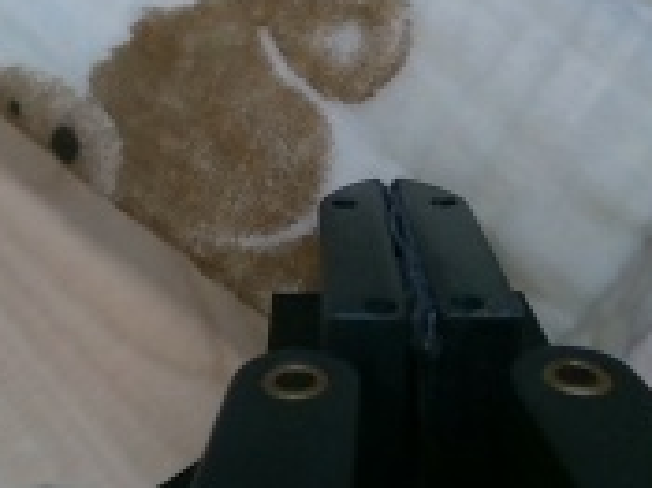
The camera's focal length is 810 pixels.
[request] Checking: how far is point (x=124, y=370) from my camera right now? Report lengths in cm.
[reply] I'd say 11.6 centimeters.
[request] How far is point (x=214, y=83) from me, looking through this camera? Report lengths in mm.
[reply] Roughly 112 millimeters.
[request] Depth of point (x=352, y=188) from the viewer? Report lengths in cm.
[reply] 10.1 centimeters.
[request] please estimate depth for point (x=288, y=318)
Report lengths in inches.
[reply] Close to 3.3 inches.
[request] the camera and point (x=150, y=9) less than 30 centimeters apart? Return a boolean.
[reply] true
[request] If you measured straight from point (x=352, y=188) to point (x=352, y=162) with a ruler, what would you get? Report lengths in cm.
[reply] That's roughly 0.7 centimeters.
